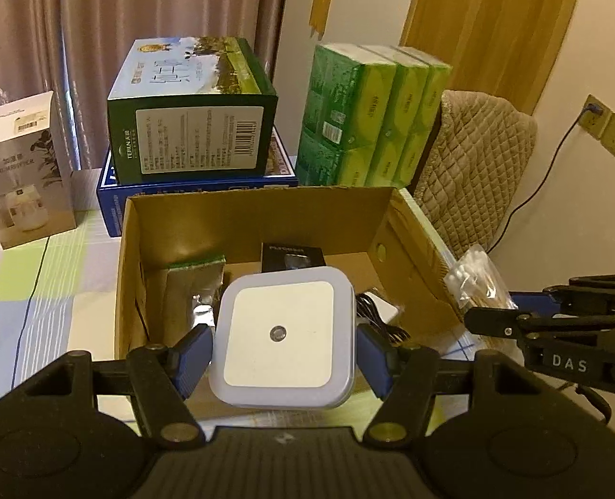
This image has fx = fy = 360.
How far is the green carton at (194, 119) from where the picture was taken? roughly 0.376 m
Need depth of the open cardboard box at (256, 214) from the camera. roughly 0.419 m
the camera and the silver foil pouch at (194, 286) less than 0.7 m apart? yes
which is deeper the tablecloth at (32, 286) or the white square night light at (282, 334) the tablecloth
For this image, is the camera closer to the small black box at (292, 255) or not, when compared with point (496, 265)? yes
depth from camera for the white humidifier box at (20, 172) roughly 0.339 m
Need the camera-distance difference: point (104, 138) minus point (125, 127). roughly 0.940 m
